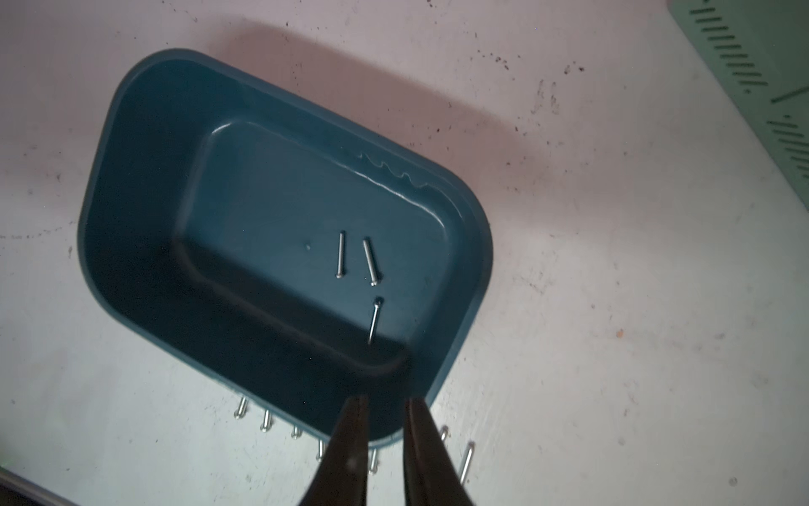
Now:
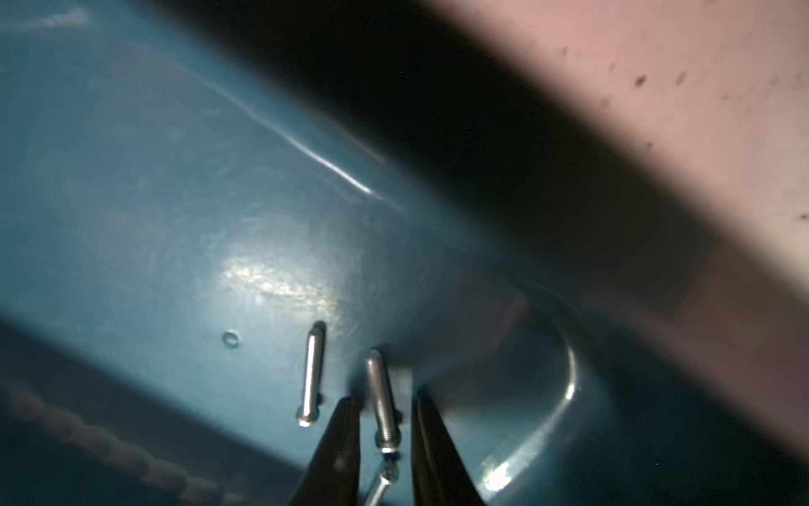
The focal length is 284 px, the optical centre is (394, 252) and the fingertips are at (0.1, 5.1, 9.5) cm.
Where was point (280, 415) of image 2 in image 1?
[328, 283]
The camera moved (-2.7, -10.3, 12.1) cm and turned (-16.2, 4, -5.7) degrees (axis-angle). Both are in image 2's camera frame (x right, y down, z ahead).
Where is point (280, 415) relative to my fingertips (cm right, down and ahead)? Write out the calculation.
In image 1: (328, 283)
Lens distortion: small
Without the rotation = (328, 283) rotated by (16.2, -4, 5.7) degrees = (307, 194)
Disparity in y = 194 - 415 = -221 px
Pixels from centre = 194 - 252 = -58 px
Depth = (focal length * move down - pixels from centre * move ahead) / disparity = (284 * (-10.3) - (-58) * 12.1) / (-221) = (-2925.2 - (-701.8)) / (-221) = -2223.4 / (-221) = 10.1 cm
Right of the camera: about -4.1 cm
Down from the camera: about 5.4 cm
From the fingertips = (right, down, depth) - fingertips = (-4.1, 5.4, 10.1) - (0.1, 5.1, 9.5) = (-4.2, 0.3, 0.6) cm
Between the fingers? maybe
